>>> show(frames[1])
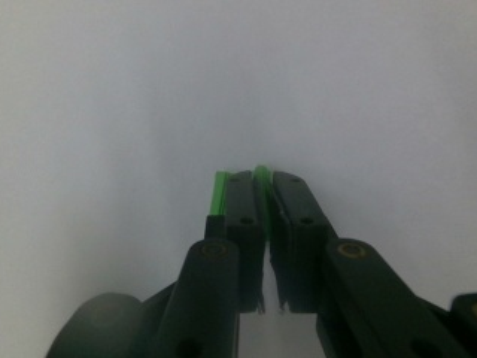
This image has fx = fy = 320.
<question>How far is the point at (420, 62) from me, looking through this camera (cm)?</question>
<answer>11.1</answer>
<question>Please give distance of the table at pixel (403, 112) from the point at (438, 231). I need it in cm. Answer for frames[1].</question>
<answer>4.1</answer>
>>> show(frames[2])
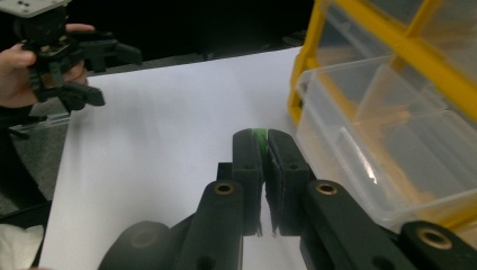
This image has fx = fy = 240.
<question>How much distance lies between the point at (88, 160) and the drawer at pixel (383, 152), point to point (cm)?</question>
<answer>39.0</answer>
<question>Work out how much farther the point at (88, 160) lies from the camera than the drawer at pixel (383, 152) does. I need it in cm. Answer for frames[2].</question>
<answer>14.0</answer>
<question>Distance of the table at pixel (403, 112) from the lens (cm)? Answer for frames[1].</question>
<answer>11.0</answer>
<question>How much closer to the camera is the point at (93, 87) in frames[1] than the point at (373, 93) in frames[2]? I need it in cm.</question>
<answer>10.9</answer>
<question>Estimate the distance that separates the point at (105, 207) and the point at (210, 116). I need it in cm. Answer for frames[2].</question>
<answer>21.2</answer>
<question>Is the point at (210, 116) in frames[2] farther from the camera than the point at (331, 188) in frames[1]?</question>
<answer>yes</answer>
